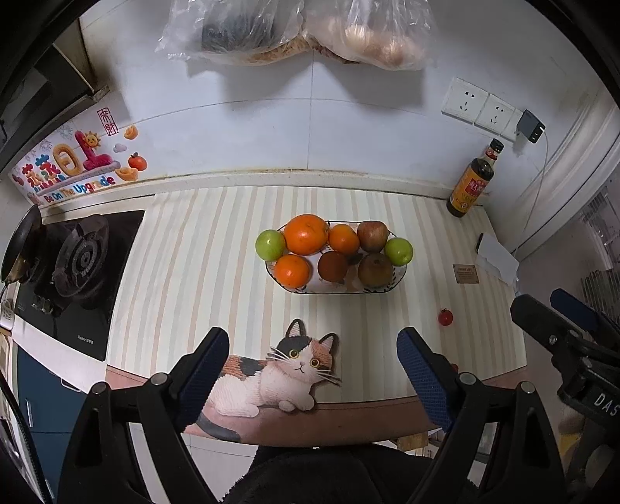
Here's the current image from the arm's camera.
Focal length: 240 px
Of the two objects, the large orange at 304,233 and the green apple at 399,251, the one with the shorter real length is the green apple.
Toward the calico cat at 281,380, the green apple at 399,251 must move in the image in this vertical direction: down.
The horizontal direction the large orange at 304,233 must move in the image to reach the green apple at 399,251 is right.
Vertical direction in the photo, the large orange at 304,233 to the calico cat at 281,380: down.
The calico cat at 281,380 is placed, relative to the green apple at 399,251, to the left in this shot.
